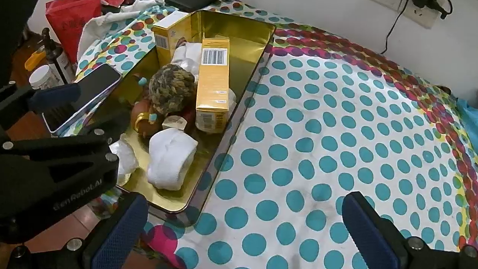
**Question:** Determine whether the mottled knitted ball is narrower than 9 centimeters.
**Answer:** Yes

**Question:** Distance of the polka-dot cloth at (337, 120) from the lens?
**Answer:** Estimated at 32.7 centimeters.

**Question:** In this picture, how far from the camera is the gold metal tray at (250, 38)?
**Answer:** About 41.0 centimeters from the camera.

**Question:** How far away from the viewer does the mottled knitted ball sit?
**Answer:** That's 23.7 centimeters.

